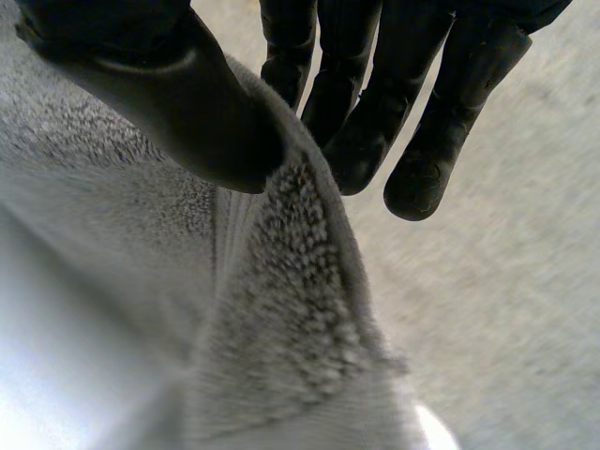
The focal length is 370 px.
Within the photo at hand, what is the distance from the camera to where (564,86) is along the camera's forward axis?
1.971 feet

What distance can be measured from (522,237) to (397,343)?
0.31m

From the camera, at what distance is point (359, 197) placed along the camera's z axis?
741 millimetres

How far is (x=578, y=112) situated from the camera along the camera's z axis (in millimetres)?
598

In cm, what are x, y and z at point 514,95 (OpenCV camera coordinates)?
(37.3, -21.7, 62.7)

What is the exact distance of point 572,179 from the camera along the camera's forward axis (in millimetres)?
611

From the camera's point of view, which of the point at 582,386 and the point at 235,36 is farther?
the point at 235,36

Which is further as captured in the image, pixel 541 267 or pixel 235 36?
pixel 235 36

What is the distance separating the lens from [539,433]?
673 mm

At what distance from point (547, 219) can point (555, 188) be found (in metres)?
0.05

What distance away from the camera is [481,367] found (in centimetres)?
69.5

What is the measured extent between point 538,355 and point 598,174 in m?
0.33

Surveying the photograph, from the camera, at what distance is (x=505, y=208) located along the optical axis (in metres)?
0.65

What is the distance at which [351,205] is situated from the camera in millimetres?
750

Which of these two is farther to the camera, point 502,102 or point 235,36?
point 235,36

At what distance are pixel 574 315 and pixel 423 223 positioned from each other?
0.29 meters

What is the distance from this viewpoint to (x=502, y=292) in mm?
668

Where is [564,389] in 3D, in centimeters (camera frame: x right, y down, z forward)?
(47.7, 29.8, 65.1)

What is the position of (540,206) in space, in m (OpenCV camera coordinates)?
(0.420, -0.026, 0.631)

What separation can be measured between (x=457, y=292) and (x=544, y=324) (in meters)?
0.15

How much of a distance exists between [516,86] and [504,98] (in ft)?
0.08
